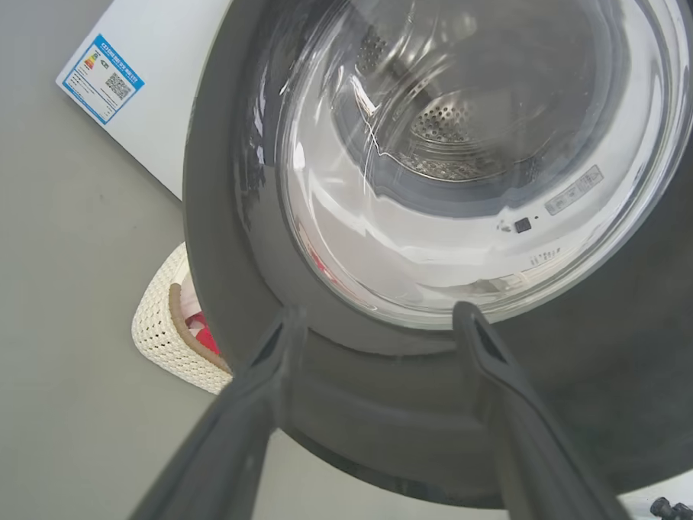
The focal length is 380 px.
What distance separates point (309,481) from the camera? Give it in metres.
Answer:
0.658 metres
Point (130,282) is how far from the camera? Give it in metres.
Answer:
0.547 metres
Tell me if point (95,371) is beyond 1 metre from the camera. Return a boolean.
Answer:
false
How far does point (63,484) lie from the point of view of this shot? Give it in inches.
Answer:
16.0 inches
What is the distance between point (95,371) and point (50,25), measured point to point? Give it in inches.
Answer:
21.2 inches
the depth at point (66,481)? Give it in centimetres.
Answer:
40.9 centimetres
